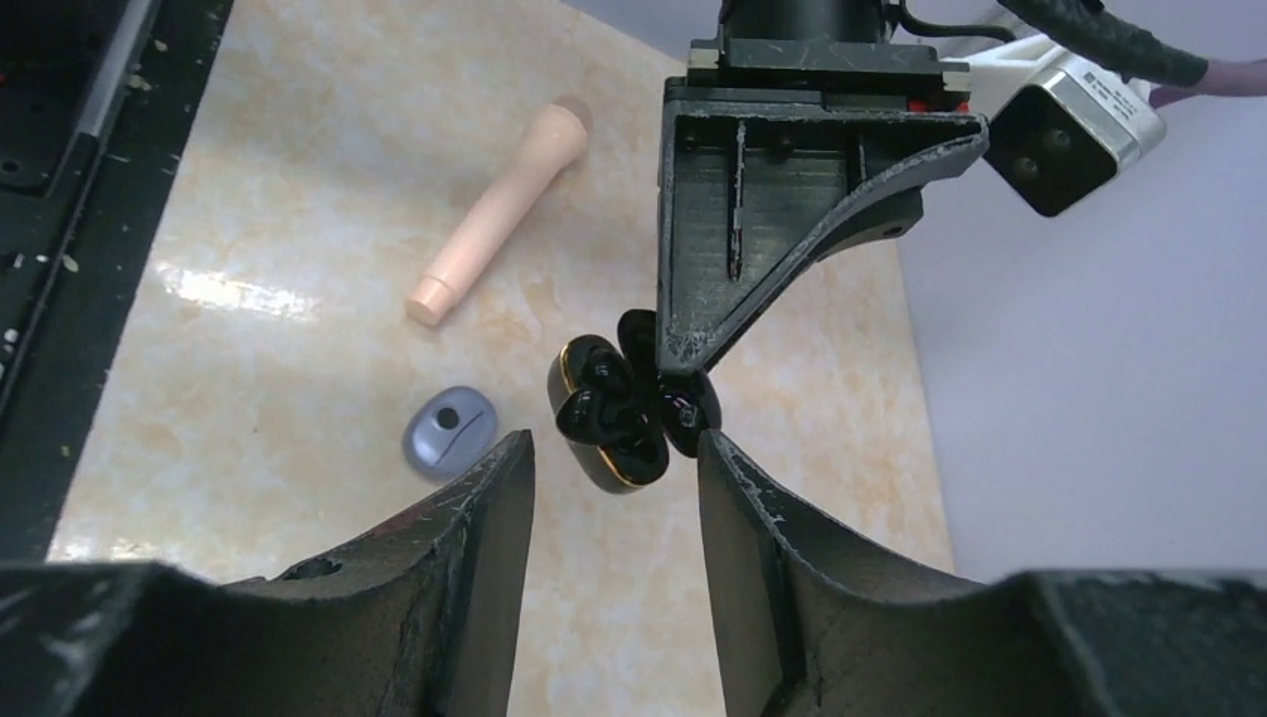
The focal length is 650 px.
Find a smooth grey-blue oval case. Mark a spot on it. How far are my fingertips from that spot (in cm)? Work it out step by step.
Where the fingertips would meet: at (616, 452), depth ≈ 14.9 cm
Smooth grey-blue oval case: at (450, 433), depth ≈ 39.5 cm
Forward = object depth − fingertip depth = 39.5 − 14.9 = 24.6 cm
Right of the fingertips ≈ -10.8 cm
Down from the fingertips ≈ 2.3 cm
Straight-line distance = √(forward² + right² + down²) = √(24.6² + (-10.8)² + 2.3²) = 27.0 cm
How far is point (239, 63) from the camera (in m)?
0.43
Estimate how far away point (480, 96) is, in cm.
53.0
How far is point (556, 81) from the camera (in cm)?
58.2
